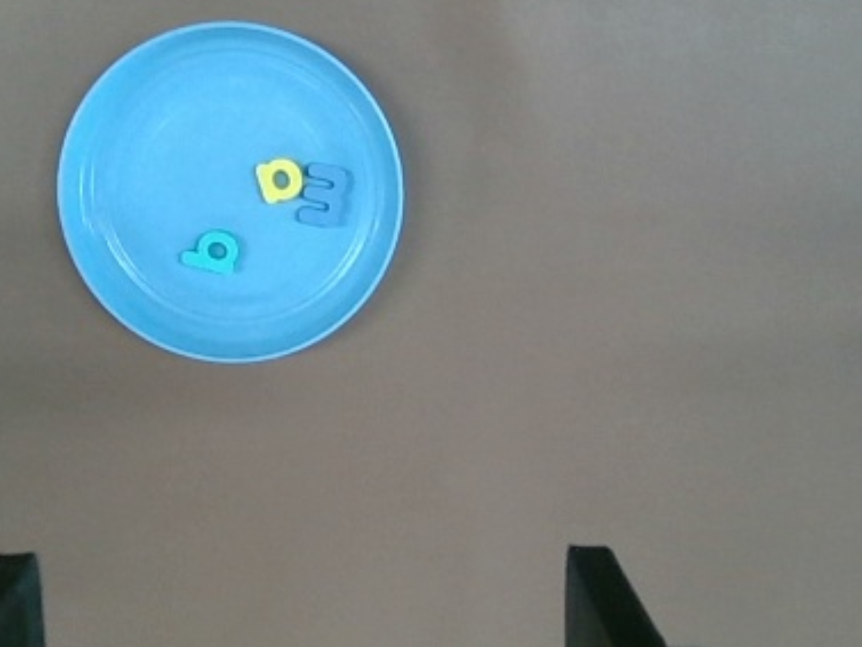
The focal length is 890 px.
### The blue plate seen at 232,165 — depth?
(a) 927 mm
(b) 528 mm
b

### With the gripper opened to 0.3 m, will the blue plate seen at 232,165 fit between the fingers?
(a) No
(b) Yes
b

